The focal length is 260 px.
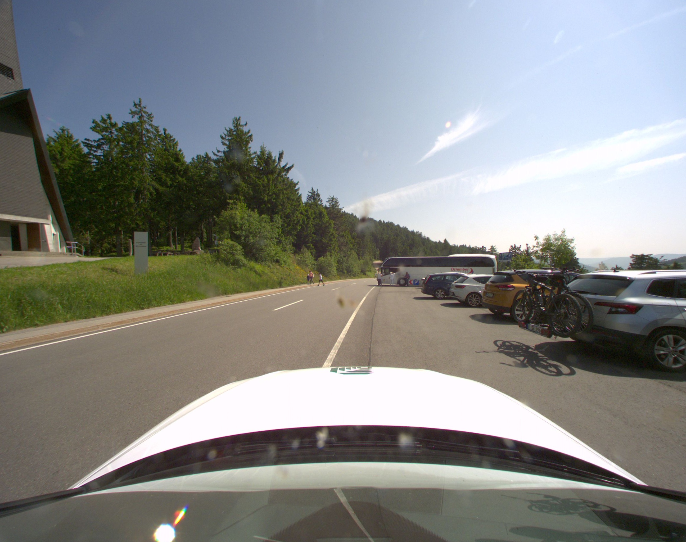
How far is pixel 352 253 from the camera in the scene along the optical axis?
7518cm

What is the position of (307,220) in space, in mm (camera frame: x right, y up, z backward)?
(-9256, 11326, -59685)

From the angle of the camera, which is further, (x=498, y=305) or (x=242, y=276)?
(x=242, y=276)

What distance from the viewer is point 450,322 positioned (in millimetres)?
7637

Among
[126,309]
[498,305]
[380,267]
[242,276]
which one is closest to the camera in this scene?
[498,305]

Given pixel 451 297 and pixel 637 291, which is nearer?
pixel 637 291

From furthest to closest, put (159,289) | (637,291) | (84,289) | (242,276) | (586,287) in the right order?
1. (242,276)
2. (159,289)
3. (84,289)
4. (586,287)
5. (637,291)

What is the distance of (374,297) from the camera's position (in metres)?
15.4

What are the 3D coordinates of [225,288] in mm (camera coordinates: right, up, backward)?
(-8634, -1348, -18052)

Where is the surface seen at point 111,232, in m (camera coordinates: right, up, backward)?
(-34.24, 5.31, -37.10)

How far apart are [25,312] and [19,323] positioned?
43 cm

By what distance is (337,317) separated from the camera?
861cm

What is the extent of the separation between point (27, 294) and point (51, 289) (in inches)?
20.3

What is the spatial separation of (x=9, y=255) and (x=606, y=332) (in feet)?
106

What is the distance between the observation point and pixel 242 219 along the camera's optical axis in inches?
1114

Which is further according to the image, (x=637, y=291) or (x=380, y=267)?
(x=380, y=267)

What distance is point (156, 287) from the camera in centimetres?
1289

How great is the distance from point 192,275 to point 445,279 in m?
15.8

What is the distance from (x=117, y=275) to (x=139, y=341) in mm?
8433

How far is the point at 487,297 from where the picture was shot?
8.68 meters

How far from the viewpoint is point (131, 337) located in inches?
248

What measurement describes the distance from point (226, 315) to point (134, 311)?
4.97 metres

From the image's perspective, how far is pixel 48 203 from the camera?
87.0 feet
